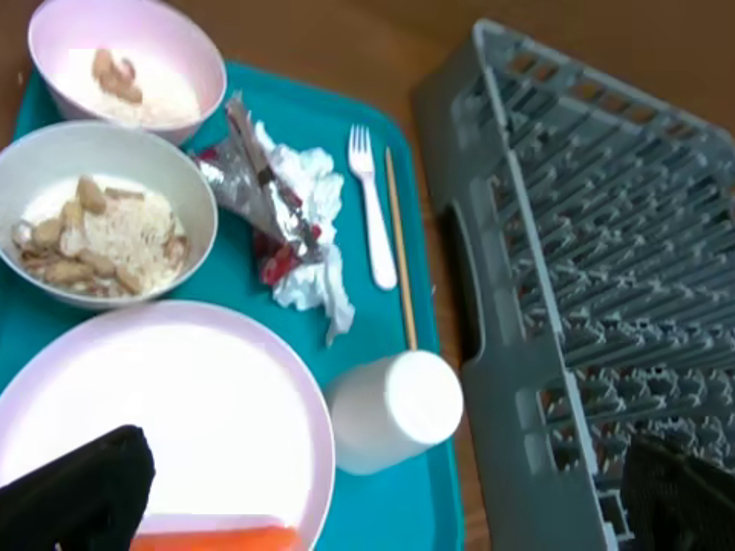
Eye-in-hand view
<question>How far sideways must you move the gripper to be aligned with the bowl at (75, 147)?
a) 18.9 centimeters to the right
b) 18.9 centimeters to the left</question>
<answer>b) 18.9 centimeters to the left</answer>
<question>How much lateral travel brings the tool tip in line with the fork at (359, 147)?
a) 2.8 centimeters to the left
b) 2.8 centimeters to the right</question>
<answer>a) 2.8 centimeters to the left</answer>
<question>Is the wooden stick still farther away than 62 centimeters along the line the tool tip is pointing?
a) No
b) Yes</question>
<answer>a) No</answer>
